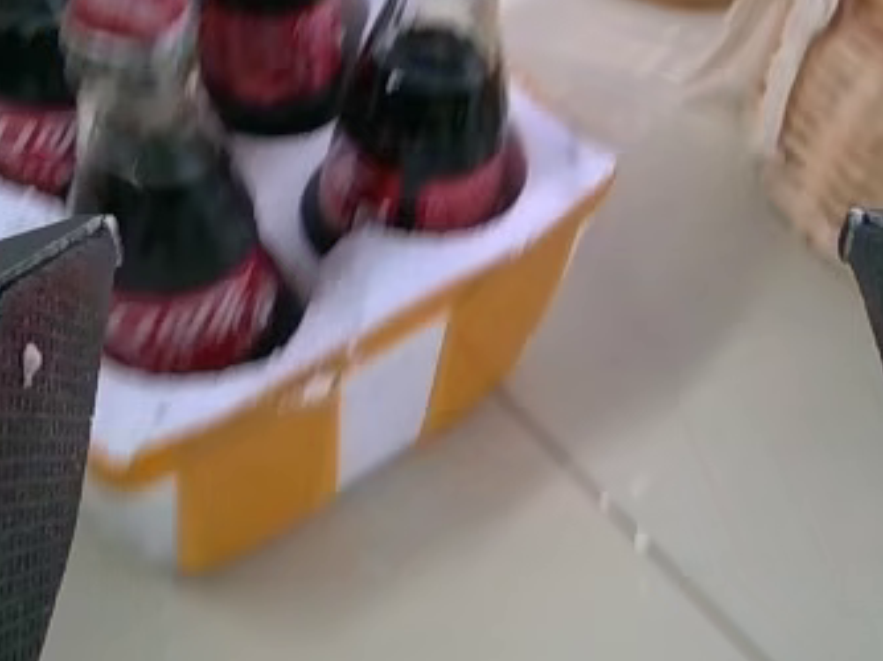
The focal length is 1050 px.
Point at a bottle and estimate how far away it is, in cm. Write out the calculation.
Position in the image: (202, 302)
Edge pixels: (71, 195), (228, 157)
Size in pixels = sqrt((228 - 71)**2 + (195 - 157)**2) = 162 px
True size ~ 3.7 cm
Depth = focal length * true size / size in pixels = 1050 * 3.7 / 162 = 24.0 cm
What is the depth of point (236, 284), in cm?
24.9
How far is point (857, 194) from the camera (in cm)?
36.5
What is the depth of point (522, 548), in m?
0.330
